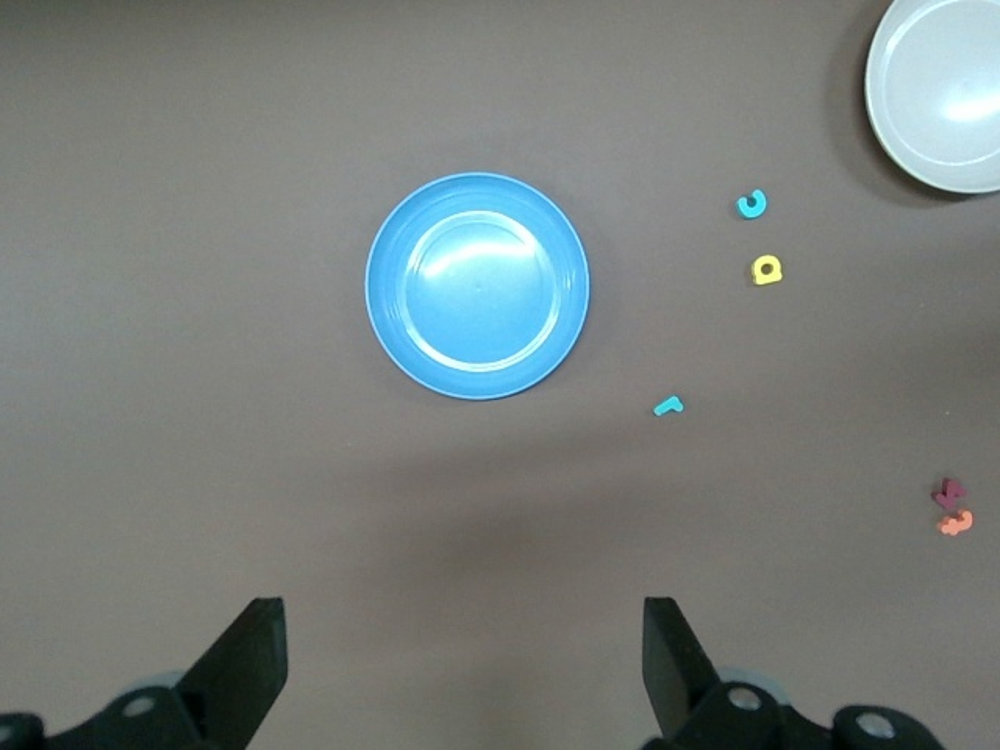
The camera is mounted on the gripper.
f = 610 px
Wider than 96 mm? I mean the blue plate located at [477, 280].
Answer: Yes.
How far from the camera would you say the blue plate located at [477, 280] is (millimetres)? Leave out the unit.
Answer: 547
